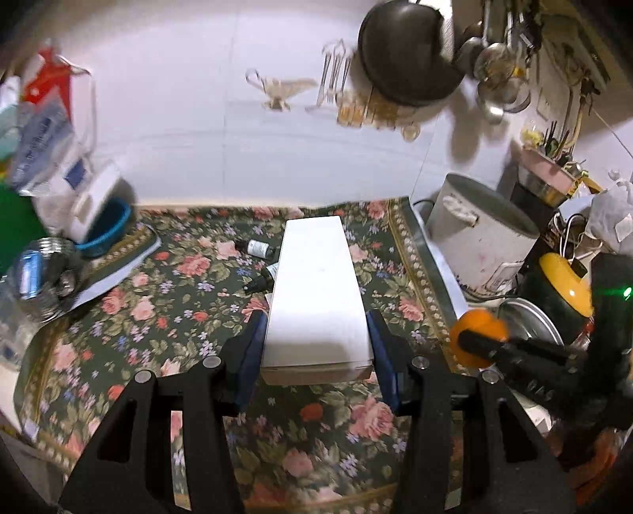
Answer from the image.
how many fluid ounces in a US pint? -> 16 fluid ounces
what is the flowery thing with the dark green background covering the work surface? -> a floral tablecloth
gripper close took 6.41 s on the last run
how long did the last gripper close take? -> 6.41 s
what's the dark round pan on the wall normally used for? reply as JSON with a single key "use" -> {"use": "frying or cooking food"}
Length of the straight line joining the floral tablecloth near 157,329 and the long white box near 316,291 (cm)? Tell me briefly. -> 28.0cm
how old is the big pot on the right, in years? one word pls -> Unknown
